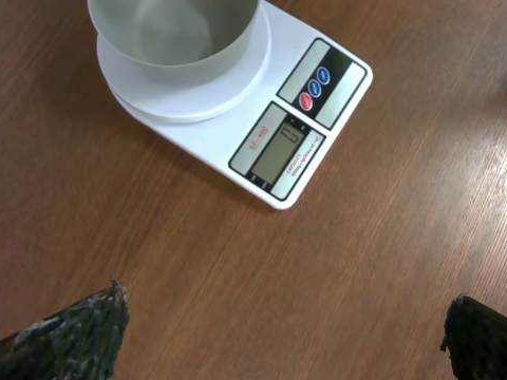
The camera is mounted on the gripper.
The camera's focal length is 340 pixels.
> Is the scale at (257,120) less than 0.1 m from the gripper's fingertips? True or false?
False
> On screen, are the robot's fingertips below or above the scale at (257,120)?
Below
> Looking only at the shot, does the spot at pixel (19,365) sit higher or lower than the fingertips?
Lower
